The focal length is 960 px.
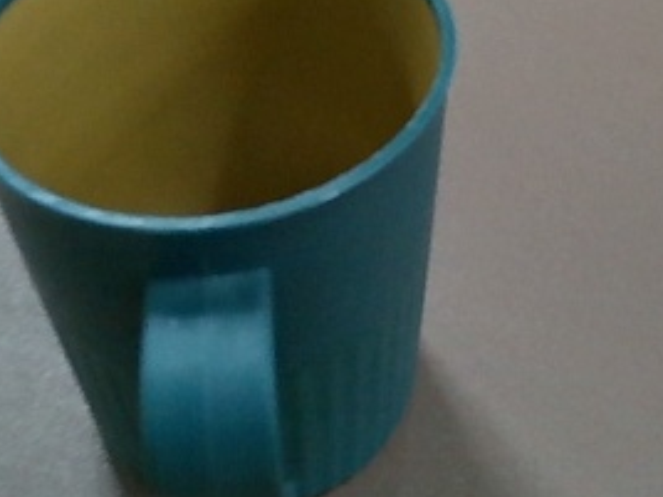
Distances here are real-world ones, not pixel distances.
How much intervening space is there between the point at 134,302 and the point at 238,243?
22 millimetres

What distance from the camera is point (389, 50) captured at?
0.589 ft

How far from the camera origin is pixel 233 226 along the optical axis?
0.430 ft

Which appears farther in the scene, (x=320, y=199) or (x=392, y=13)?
(x=392, y=13)

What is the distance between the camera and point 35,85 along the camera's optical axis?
176 mm

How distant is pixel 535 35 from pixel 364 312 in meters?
0.17

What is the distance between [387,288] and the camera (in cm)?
16.4

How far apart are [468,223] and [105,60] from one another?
10.9 cm

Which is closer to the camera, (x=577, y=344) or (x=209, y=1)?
(x=209, y=1)

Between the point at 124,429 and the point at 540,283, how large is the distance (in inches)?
4.31

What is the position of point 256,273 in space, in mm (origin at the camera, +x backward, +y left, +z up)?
(-139, 11, -3)

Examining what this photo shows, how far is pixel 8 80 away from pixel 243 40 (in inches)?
2.01

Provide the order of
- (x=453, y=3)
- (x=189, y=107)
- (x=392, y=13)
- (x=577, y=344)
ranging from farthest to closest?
1. (x=453, y=3)
2. (x=577, y=344)
3. (x=189, y=107)
4. (x=392, y=13)

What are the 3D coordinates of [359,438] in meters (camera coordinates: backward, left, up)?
(-0.197, -0.006, -0.038)

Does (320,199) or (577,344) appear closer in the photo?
(320,199)

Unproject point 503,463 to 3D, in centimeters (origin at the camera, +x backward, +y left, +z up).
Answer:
(-21.0, -3.7, -4.6)

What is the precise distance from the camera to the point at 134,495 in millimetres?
207

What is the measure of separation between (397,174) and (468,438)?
0.298ft

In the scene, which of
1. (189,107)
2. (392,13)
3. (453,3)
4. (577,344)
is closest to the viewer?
(392,13)

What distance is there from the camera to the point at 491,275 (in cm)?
24.3

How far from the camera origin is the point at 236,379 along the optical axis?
0.13 meters

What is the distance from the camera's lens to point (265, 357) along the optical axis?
13.1 cm

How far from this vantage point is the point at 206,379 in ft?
0.42
